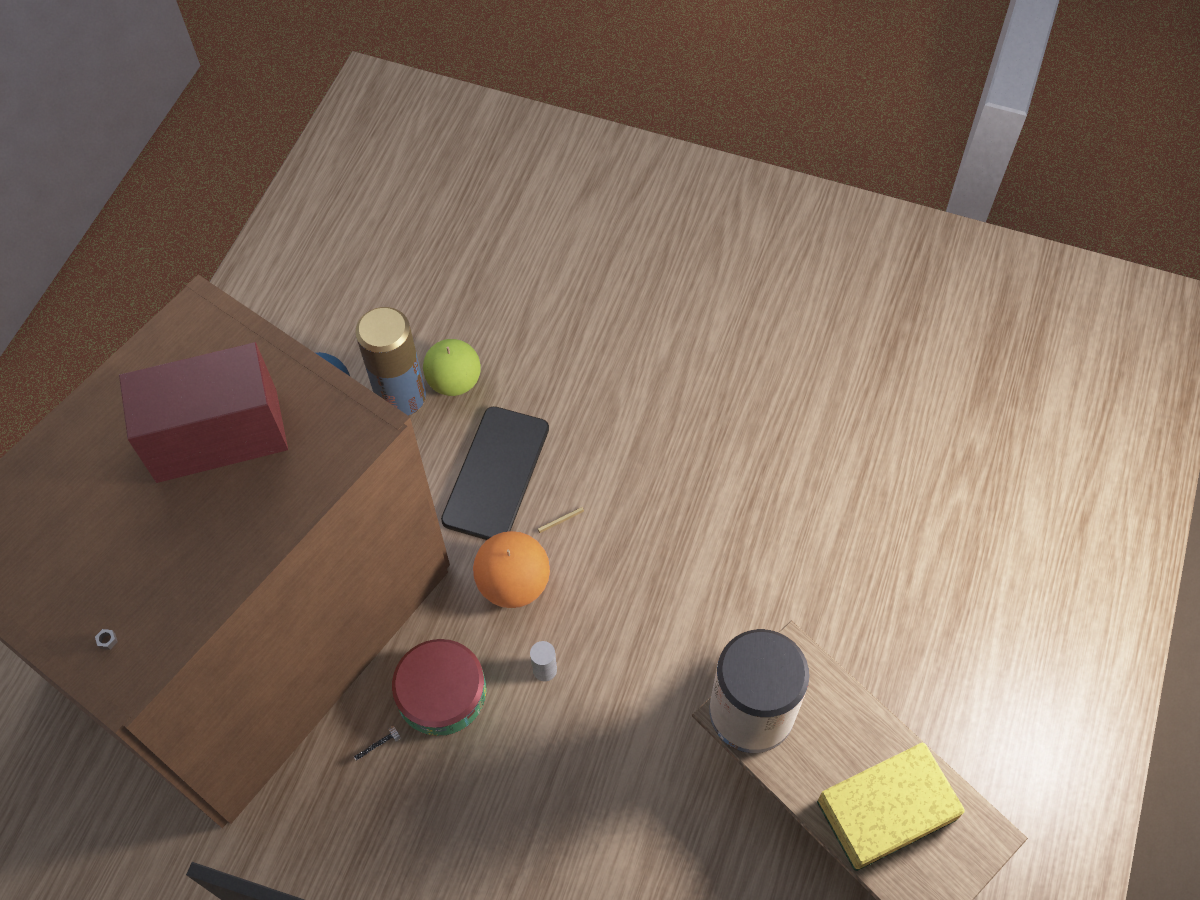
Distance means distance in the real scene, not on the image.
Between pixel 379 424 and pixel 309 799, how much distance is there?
1.246ft

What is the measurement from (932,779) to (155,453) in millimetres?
675

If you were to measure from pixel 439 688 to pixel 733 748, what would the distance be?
275 mm

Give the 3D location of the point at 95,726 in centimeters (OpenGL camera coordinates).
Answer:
(-47.2, -25.8, -124.5)

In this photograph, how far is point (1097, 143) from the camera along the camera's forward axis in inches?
107.30

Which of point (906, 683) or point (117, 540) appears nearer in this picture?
point (117, 540)

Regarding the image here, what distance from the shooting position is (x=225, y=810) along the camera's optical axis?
3.847ft

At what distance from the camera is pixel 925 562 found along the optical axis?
131.6 cm

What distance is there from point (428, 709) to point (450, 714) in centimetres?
2.1

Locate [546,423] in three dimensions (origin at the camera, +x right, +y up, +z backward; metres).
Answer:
(-0.056, 0.028, -1.387)

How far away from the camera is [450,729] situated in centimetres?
122.1

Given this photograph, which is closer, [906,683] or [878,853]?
[878,853]

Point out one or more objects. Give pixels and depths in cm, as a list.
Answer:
- can (439, 687): 122.3 cm
- phone (495, 473): 135.9 cm

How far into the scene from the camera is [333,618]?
114.3cm

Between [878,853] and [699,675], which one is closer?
[878,853]

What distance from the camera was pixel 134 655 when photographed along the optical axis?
97.0cm

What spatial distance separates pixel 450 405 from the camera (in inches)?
55.44

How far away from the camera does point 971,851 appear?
1105 millimetres
